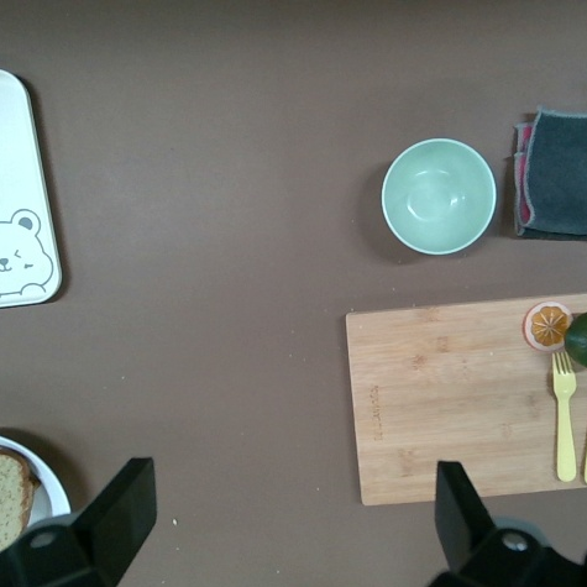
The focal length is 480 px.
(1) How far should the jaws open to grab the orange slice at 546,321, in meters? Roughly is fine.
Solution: It measures about 0.05 m.
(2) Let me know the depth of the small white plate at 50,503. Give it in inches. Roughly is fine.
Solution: I'd estimate 23 in.
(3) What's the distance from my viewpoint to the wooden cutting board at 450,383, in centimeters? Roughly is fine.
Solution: Estimated at 56 cm.
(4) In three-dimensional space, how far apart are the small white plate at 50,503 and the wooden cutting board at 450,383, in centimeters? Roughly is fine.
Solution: About 51 cm, straight-line.
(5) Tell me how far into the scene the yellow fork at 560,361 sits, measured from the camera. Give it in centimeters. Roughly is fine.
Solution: Maybe 55 cm.
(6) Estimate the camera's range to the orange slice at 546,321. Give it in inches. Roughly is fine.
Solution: It's about 22 in away.
